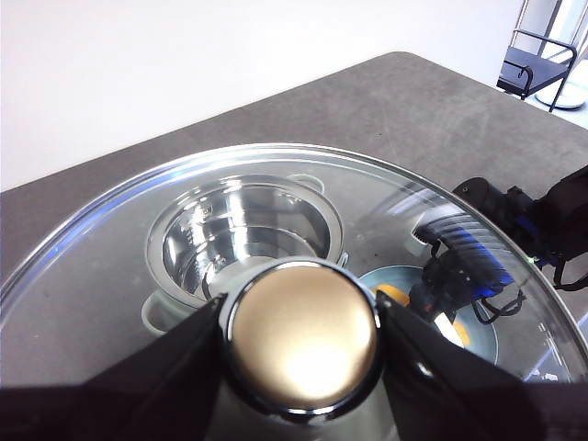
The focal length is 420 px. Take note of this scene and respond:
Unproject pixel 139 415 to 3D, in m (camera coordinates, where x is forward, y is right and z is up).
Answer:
(0.071, -0.027, -0.033)

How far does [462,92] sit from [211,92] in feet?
1.963

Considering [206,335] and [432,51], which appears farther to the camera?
[432,51]

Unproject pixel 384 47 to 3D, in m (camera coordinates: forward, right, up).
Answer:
(1.186, 0.236, 0.492)

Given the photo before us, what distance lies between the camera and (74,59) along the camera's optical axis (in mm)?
712

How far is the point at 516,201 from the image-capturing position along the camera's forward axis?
482 mm

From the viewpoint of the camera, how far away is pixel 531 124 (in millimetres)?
914

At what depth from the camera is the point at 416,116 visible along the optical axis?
0.944m

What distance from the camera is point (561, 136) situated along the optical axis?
0.881 m

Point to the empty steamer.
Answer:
(243, 231)

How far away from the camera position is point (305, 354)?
0.331ft

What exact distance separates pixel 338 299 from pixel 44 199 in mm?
789

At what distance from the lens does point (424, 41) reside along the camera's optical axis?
1.280m

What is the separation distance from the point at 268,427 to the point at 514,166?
83.8 centimetres

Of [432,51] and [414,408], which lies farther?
[432,51]

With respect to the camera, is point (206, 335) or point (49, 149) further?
point (49, 149)

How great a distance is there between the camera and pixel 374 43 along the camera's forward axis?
1152 millimetres

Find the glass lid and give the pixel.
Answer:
[110, 275]

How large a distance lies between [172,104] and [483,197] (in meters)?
0.665
